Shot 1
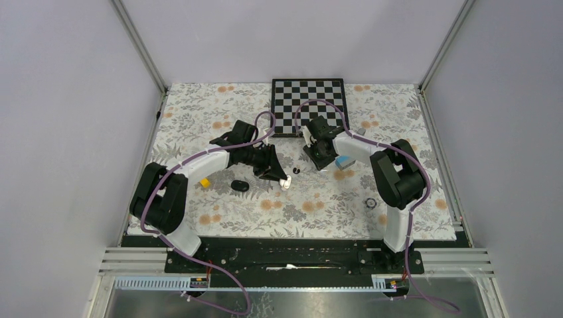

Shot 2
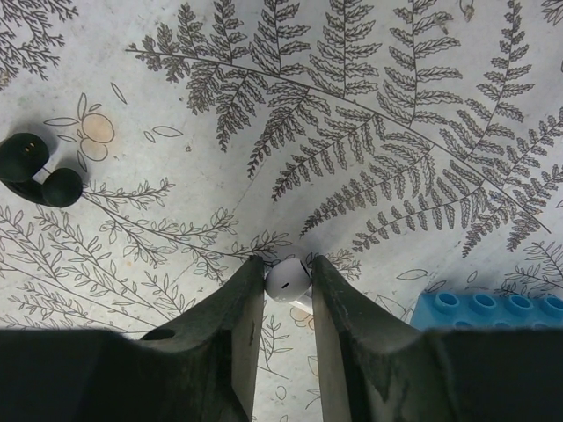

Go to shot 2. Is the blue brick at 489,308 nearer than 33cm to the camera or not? Yes.
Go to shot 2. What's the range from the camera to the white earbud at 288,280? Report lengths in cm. 14.6cm.
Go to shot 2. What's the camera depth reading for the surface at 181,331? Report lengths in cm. 7.4cm.
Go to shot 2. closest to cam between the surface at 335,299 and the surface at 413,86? The surface at 335,299.
